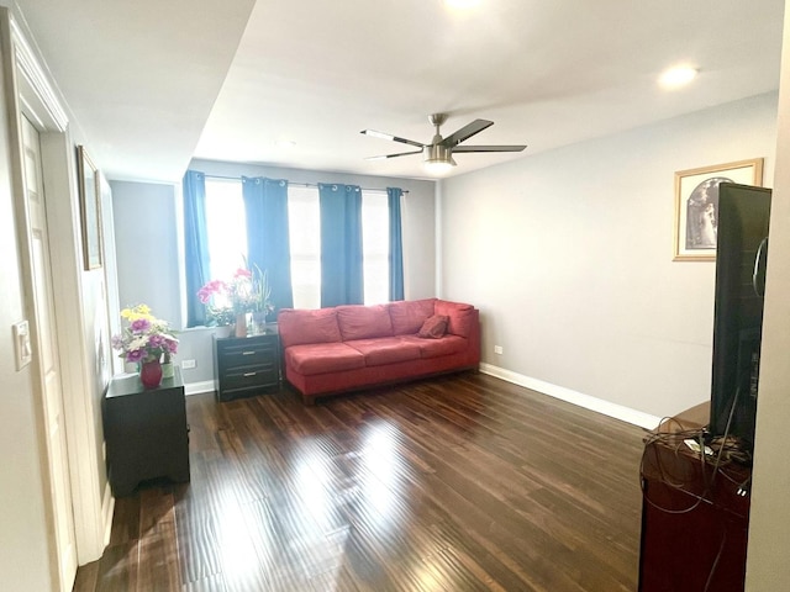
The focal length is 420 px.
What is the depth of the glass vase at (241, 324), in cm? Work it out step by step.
Endpoints: (241, 312), (241, 337)
True size ≈ 26.1 cm
Apparent size = 337 - 312 = 25 px
Depth = focal length × true size / apparent size = 420 × 26.1 / 25 = 438.5 cm
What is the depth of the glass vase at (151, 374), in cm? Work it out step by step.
Endpoints: (151, 360), (151, 389)
True size ≈ 18.2 cm
Apparent size = 389 - 360 = 29 px
Depth = focal length × true size / apparent size = 420 × 18.2 / 29 = 263.6 cm
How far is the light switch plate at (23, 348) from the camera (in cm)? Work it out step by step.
Endpoints: (20, 320), (24, 367)
True size ≈ 13.0 cm
Apparent size = √((24 - 20)² + (367 - 320)²) = 47 px
Depth = focal length × true size / apparent size = 420 × 13.0 / 47 = 116.2 cm
